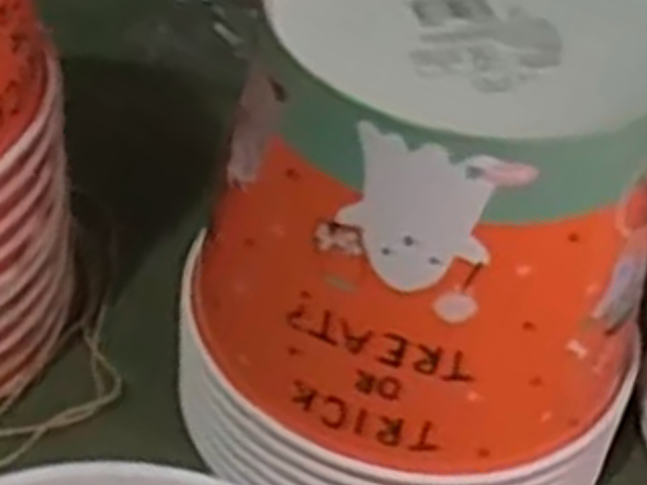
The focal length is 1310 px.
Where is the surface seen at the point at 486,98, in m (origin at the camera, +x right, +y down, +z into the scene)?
(0.047, -0.042, 0.387)

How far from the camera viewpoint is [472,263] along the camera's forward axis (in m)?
0.388

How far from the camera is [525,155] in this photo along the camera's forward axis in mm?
368

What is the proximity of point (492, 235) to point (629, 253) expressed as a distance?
0.059 m

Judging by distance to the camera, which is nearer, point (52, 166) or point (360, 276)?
point (360, 276)

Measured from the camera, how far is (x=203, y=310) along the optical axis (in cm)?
47.3

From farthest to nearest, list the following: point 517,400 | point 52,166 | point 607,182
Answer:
point 52,166, point 517,400, point 607,182

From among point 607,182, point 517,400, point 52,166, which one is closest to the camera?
point 607,182

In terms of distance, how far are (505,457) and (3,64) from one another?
8.38 inches

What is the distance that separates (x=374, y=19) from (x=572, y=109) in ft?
0.226

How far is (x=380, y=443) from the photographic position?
0.436 metres

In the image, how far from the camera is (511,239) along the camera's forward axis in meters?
0.384

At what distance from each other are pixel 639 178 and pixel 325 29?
0.102 meters

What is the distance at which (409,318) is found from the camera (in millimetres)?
401

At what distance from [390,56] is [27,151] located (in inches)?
5.68

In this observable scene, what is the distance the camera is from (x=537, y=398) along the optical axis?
431 millimetres

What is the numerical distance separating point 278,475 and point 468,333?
0.331ft

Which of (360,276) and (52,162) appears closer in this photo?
(360,276)

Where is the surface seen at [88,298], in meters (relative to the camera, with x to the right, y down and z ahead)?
(-0.098, 0.024, 0.540)

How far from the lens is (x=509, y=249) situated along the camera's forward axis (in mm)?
386

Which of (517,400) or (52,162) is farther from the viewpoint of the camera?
(52,162)

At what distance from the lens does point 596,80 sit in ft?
1.302

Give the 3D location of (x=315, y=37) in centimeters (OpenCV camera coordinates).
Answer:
(-0.3, -6.2, 39.4)
